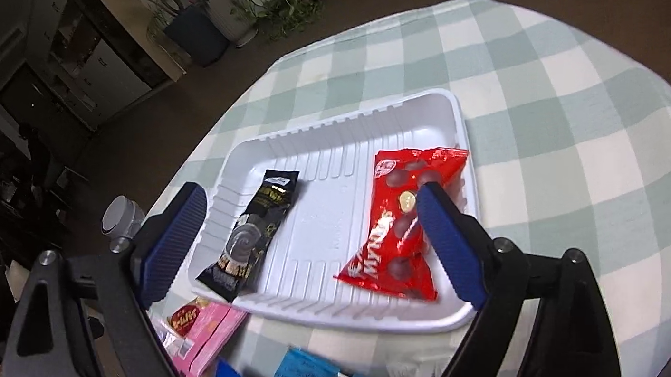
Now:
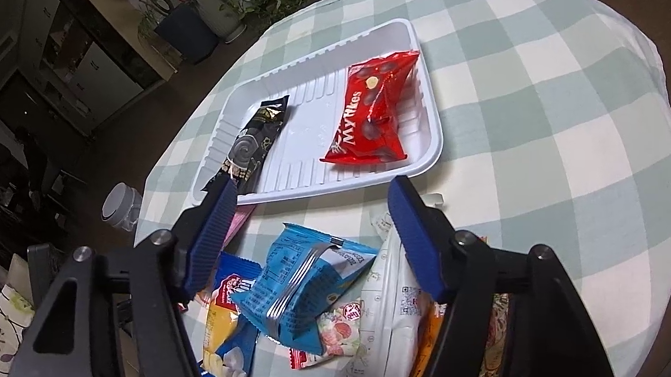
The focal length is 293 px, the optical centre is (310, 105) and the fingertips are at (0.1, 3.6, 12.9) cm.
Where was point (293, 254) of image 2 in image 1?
out of view
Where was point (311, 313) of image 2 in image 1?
out of view
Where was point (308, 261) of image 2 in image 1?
out of view
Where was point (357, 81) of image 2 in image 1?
[386, 189]
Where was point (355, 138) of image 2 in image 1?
[379, 272]
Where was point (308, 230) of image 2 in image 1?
[315, 358]
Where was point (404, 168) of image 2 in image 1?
[432, 321]
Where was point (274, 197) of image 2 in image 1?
[276, 314]
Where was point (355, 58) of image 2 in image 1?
[382, 130]
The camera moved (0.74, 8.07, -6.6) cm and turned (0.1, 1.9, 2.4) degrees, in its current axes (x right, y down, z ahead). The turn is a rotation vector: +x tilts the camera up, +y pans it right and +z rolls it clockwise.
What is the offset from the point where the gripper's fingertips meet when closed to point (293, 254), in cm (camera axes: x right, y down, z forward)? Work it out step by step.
Same point in image 1: out of view, so can't triangulate
Estimated depth ≈ 18.4 cm
Right of the camera ≈ -1.2 cm
Down from the camera ≈ 10.3 cm
Offset = (right, down, depth) − fingertips = (-1.2, 10.3, 18.4) − (0.1, 3.6, 12.9) = (-1.3, 6.7, 5.5) cm
Between the fingers? no
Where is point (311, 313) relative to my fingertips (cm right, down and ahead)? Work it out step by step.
Same point in image 1: out of view, so can't triangulate
Estimated depth ≈ 15.9 cm
Right of the camera ≈ 0.1 cm
Down from the camera ≈ 13.8 cm
Offset = (right, down, depth) − fingertips = (0.1, 13.8, 15.9) − (0.1, 3.6, 12.9) = (0.0, 10.2, 3.0) cm
Between the fingers? no
